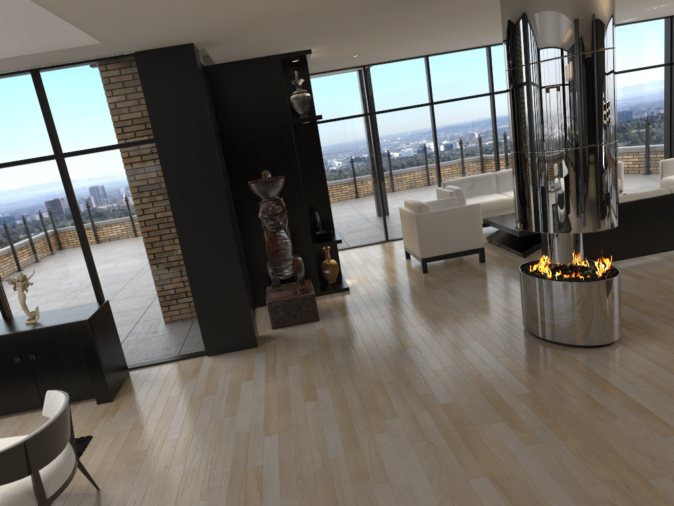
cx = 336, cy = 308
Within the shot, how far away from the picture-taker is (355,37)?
5.98 metres

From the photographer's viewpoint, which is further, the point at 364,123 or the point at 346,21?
the point at 364,123

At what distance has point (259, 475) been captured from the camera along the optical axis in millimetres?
3439

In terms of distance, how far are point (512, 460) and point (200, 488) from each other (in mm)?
1787

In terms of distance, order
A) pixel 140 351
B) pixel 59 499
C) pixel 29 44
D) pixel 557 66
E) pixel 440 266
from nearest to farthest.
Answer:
pixel 59 499
pixel 557 66
pixel 29 44
pixel 140 351
pixel 440 266

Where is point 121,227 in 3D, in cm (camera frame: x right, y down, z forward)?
(-196, -74, 527)

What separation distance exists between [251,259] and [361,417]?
3.39 metres

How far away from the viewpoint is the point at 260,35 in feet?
16.4

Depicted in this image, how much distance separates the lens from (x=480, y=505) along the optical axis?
2.86 m

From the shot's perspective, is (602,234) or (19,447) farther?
(602,234)

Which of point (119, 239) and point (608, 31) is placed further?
point (119, 239)

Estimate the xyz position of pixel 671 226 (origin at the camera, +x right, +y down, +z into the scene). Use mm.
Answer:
(3344, -823, 5805)

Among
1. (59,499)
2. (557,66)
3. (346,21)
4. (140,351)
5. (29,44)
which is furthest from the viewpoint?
(140,351)

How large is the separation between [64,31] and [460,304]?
13.6ft

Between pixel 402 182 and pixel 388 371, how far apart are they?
548 centimetres

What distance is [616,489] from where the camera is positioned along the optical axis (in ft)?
9.21

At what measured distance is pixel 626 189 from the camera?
32.3ft

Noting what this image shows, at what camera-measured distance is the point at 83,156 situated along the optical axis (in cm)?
507

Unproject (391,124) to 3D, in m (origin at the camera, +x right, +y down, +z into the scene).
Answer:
(0.86, -2.90, 9.14)

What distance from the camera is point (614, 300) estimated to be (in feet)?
14.0

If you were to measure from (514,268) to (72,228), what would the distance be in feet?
15.6

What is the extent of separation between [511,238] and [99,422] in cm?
562

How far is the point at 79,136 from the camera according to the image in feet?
16.5
